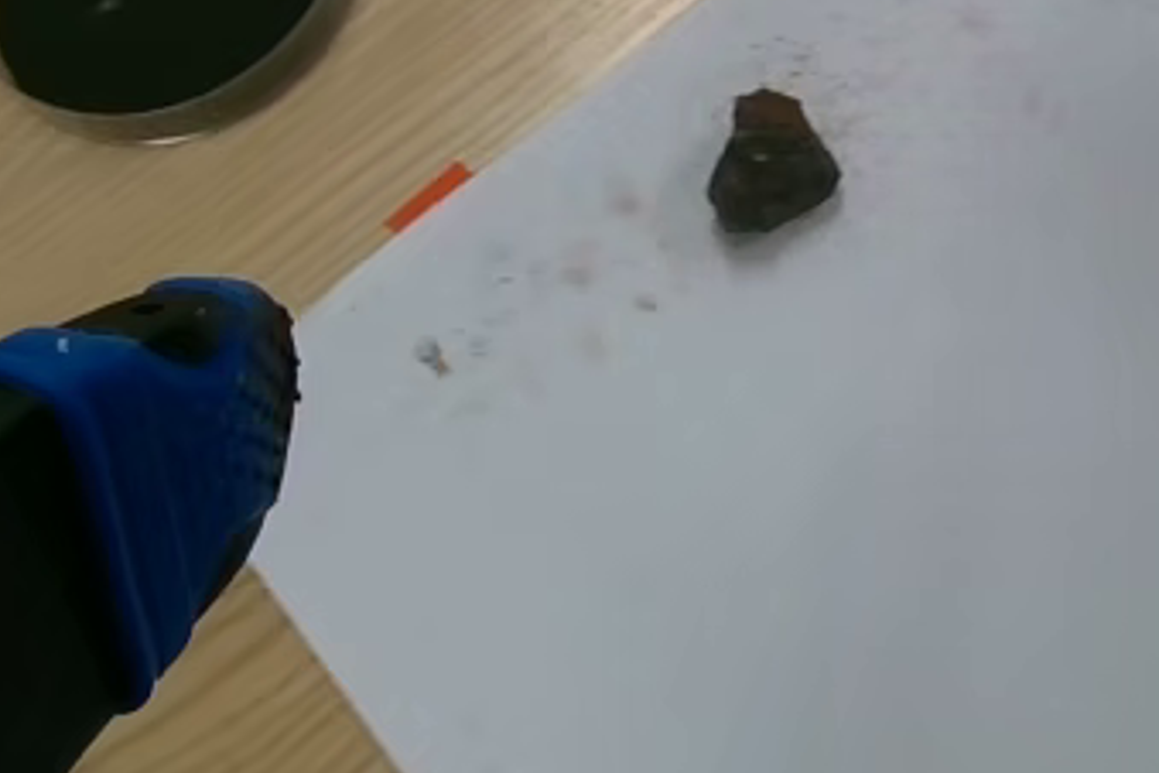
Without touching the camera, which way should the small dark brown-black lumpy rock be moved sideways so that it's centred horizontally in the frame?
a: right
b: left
b
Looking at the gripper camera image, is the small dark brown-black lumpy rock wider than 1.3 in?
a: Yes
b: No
b
